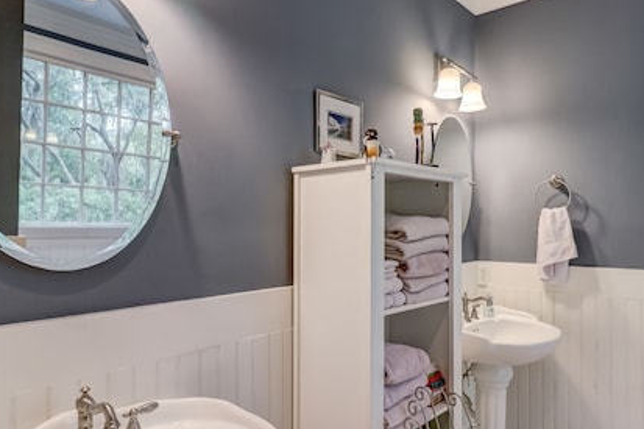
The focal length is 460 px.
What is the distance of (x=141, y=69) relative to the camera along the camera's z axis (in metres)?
1.18

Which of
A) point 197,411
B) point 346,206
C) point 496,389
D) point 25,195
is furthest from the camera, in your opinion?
point 496,389

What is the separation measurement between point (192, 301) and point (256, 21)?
88 centimetres

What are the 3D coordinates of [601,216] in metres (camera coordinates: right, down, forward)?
(1.38, 0.01, 2.24)

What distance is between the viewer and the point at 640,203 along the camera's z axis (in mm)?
2124

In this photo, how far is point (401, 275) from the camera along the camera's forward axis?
1.55 metres

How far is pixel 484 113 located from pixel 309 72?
4.65 ft

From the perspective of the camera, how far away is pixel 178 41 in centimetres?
127

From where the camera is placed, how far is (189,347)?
1264 mm

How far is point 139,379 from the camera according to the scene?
1.16 metres

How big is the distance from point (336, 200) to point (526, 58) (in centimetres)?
173

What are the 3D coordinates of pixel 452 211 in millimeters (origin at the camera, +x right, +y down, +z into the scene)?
(492, -10, 1709)

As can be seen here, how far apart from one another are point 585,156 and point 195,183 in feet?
6.44

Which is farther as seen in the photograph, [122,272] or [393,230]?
[393,230]

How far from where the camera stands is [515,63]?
2.55m

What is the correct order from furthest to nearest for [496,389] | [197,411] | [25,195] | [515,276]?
[515,276], [496,389], [197,411], [25,195]

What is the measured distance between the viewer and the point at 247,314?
1.41 metres

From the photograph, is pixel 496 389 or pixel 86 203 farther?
pixel 496 389

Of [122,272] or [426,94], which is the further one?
[426,94]

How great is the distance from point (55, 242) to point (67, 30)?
0.49 metres

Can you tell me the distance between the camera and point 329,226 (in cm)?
144

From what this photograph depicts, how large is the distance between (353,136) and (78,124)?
39.1 inches

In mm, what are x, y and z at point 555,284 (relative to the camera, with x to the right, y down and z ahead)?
(1215, 366, 2346)
